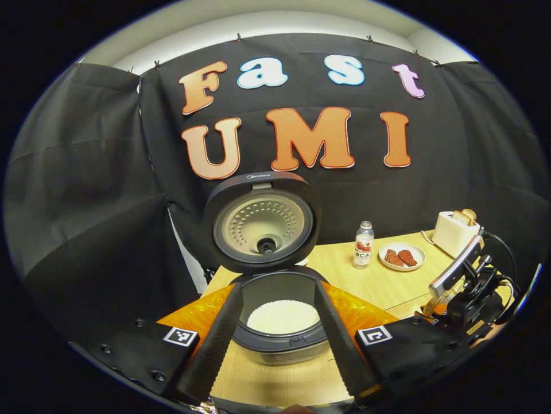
Q: Could you estimate how far the spot at pixel x=123, y=194 is from the camera?
(A) 1097 millimeters
(B) 620 millimeters
(C) 1943 millimeters
(D) 3440 millimeters
A: (B)
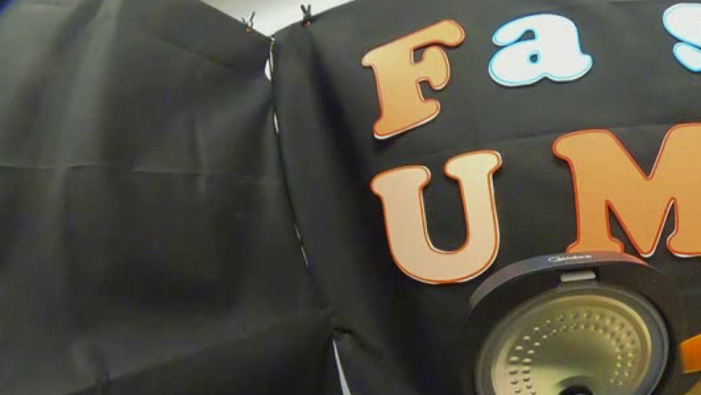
Q: Could you estimate how far the spot at pixel x=390, y=290 is from the camera?
(A) 1040 millimeters
(B) 561 millimeters
A: (A)
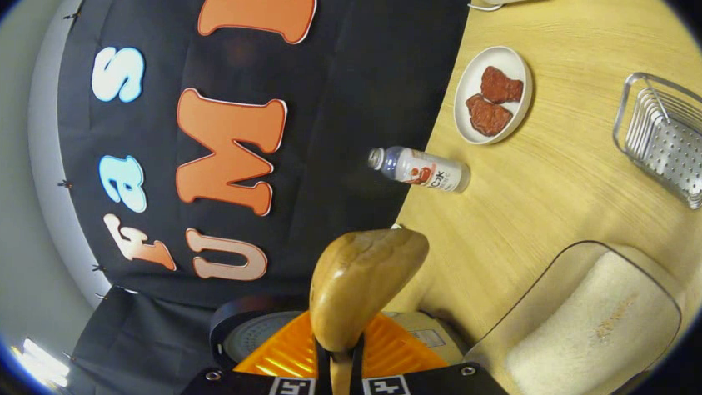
Q: Could you estimate how far the spot at pixel x=185, y=144 is from the camera?
(A) 342 millimeters
(B) 198 millimeters
(C) 590 millimeters
A: (C)
